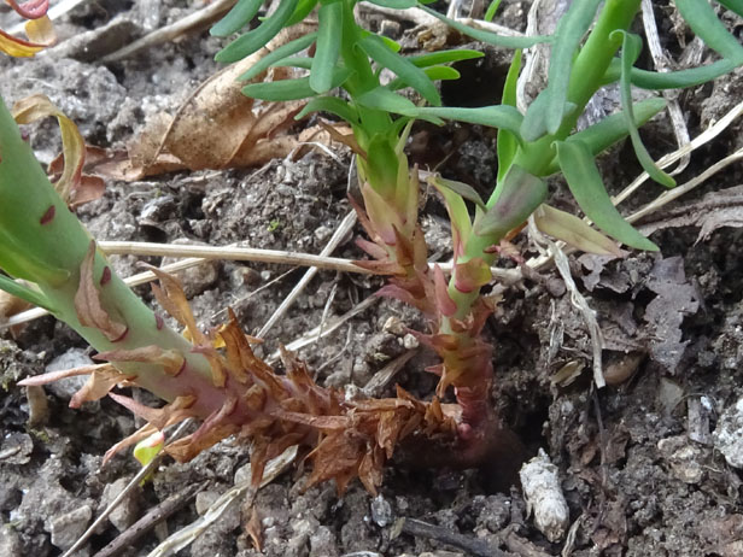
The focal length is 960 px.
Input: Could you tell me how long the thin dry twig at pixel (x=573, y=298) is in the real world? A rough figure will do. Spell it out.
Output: three centimetres
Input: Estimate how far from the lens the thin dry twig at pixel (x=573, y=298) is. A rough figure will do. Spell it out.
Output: fourteen centimetres
